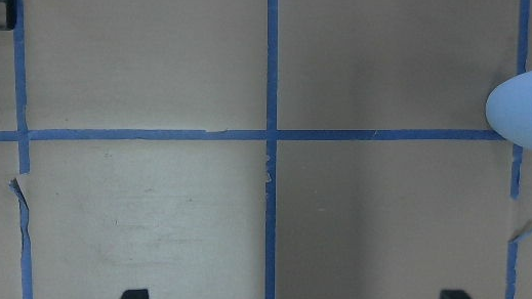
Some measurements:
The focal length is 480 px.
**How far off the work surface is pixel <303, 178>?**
0.0 cm

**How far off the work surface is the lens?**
46.0 cm

